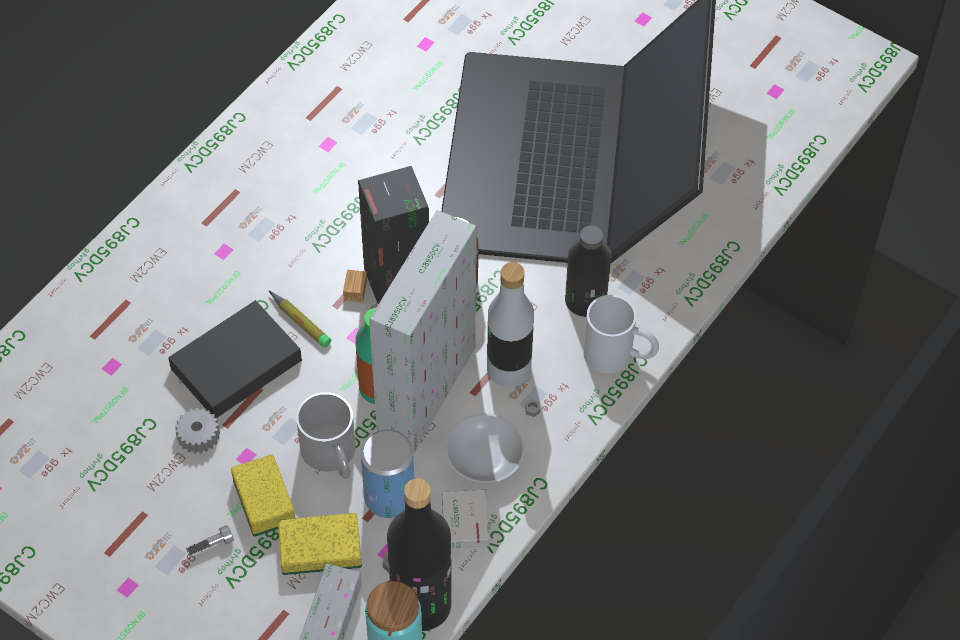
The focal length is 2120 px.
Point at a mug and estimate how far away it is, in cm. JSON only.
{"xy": [613, 335], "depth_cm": 277.7}
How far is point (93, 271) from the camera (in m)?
2.938
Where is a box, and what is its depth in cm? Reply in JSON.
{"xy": [390, 224], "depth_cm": 275.0}
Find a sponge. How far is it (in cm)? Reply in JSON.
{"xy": [319, 543], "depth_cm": 268.1}
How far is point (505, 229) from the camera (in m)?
2.968
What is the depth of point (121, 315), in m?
2.899
